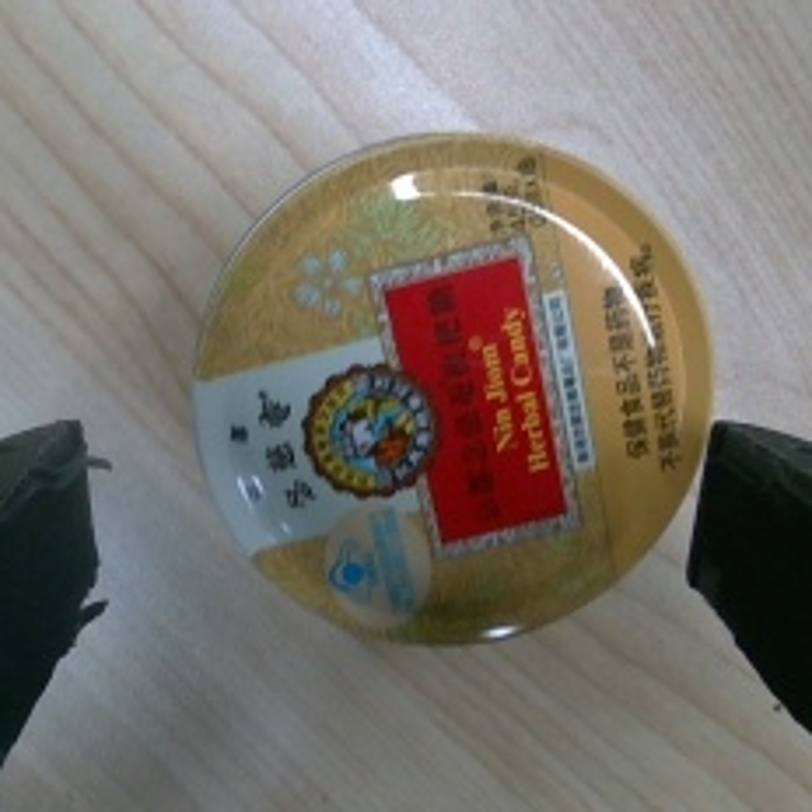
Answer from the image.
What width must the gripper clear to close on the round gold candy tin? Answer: 6.7 centimeters
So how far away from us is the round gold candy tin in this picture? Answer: 9.9 centimeters
